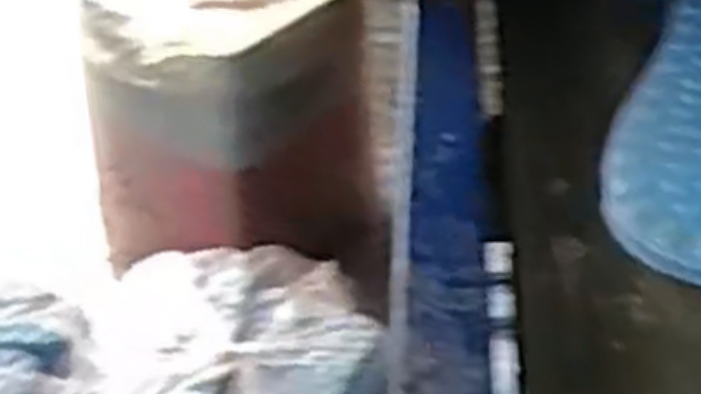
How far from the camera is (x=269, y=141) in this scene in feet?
4.500

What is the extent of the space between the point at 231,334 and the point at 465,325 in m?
0.679

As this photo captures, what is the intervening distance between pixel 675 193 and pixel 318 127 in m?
0.794

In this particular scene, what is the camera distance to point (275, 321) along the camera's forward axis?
1.241 m

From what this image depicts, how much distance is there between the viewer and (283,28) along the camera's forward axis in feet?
4.607

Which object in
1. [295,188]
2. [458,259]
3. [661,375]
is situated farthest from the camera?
[295,188]

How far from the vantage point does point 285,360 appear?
121.0 centimetres

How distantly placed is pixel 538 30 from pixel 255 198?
0.643 m

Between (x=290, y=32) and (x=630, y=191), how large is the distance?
0.828m

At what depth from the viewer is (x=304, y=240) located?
1428mm

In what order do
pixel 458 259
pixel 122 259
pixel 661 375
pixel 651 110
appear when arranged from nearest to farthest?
pixel 661 375 → pixel 458 259 → pixel 651 110 → pixel 122 259

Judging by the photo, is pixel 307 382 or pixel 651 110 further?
pixel 307 382

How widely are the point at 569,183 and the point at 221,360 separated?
62.1cm

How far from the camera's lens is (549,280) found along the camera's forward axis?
0.588 metres

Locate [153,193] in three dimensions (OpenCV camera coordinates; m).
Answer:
(-0.213, -0.004, 1.484)

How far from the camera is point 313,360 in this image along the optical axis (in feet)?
3.980

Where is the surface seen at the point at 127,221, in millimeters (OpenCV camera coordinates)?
(-246, 27, 1518)

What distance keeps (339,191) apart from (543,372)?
858 millimetres

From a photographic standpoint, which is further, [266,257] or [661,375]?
[266,257]

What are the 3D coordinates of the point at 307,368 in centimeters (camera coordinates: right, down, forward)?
(-3.7, 15.3, 120.4)

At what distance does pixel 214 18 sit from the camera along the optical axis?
144.2cm

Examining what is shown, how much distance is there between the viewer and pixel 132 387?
1223mm

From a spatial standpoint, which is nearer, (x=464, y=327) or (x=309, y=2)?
(x=464, y=327)
